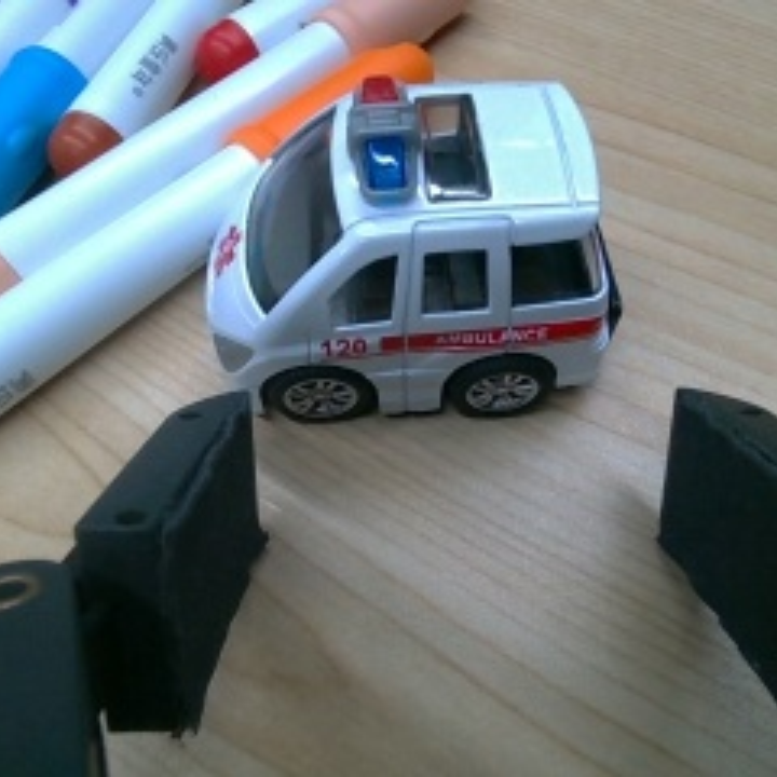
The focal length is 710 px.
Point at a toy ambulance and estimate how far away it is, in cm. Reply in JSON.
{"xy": [412, 296], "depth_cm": 9.6}
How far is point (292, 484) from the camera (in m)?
0.11
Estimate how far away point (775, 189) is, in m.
0.15
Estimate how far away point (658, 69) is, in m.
0.17
